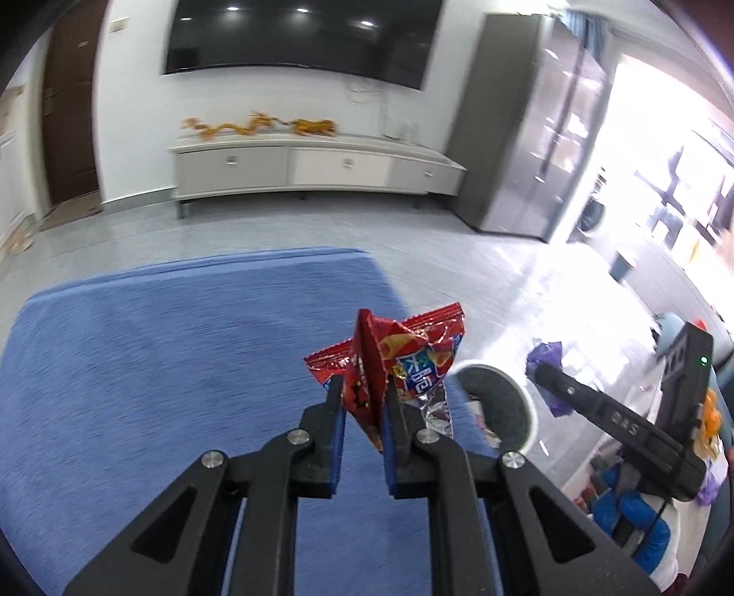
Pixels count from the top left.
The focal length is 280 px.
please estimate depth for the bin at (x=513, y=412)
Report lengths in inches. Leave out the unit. 22.8
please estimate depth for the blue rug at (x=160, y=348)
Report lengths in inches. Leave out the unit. 9.2
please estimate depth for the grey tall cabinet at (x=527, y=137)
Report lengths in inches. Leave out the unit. 51.2
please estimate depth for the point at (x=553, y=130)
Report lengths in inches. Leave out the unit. 51.2
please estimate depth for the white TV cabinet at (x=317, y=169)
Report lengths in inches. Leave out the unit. 55.1
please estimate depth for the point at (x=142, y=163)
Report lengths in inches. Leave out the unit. 43.2
